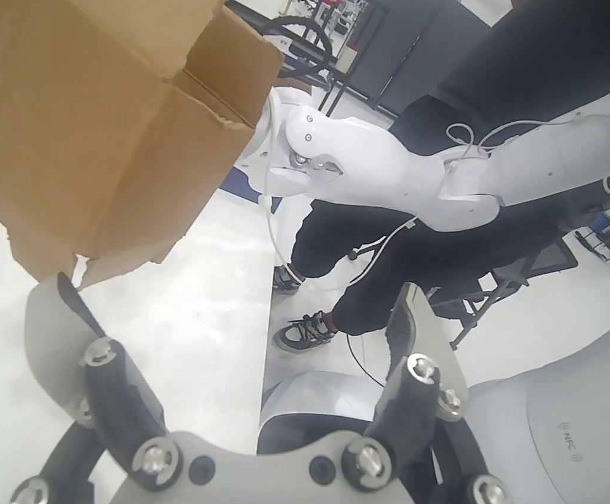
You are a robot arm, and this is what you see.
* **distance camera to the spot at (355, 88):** 440.2 cm
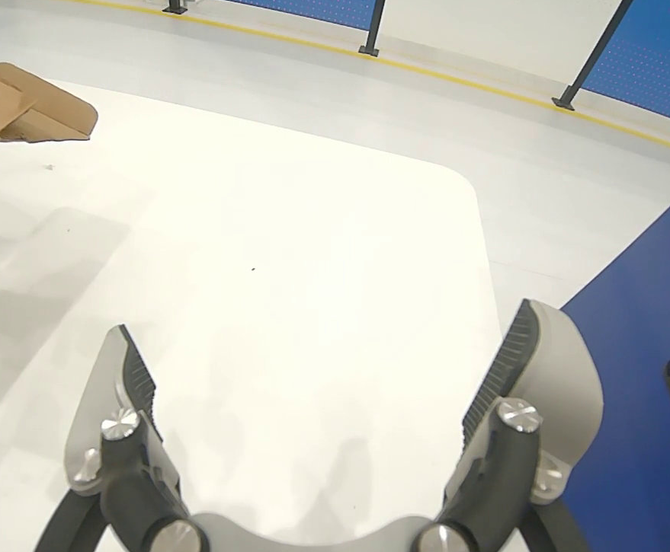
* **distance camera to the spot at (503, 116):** 253.2 cm
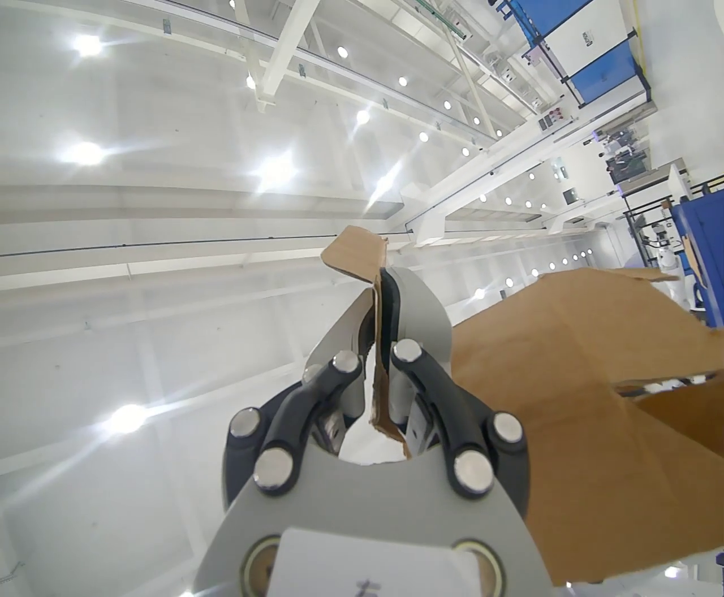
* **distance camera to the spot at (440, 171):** 555.3 cm
